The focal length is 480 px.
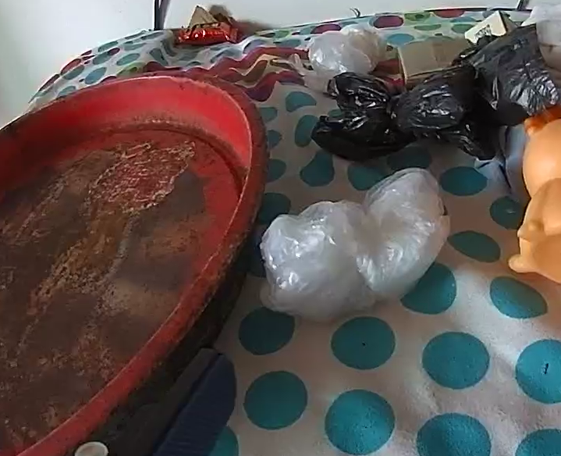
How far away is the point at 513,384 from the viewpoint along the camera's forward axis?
0.147m

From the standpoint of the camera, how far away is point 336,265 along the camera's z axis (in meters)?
0.170

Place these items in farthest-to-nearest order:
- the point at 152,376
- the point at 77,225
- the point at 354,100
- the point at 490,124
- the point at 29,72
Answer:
the point at 29,72, the point at 77,225, the point at 354,100, the point at 490,124, the point at 152,376

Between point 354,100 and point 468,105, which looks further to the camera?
point 354,100

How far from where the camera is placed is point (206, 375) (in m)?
0.102

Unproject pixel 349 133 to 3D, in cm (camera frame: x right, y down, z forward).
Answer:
(3.5, -4.9, 24.5)

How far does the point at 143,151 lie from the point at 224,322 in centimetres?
18.0

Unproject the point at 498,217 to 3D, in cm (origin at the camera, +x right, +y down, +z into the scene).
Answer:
(10.2, -0.5, 20.8)

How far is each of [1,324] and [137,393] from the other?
0.152 m

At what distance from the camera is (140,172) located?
317mm

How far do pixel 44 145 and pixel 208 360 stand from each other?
343 mm

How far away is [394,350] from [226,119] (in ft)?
0.603

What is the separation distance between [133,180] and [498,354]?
9.73 inches

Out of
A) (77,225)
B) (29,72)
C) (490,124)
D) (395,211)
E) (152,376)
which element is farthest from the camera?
(29,72)

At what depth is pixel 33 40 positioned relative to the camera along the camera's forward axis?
552 mm

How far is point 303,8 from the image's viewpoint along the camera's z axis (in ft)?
1.496

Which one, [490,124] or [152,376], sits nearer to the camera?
[152,376]

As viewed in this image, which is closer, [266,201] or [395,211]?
[395,211]

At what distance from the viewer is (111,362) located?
0.670 feet

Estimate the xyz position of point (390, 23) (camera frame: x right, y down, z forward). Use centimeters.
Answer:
(9.6, -19.3, 41.4)

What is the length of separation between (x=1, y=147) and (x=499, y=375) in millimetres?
401

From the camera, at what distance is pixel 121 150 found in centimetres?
34.8

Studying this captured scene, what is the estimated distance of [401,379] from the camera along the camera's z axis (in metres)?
0.163
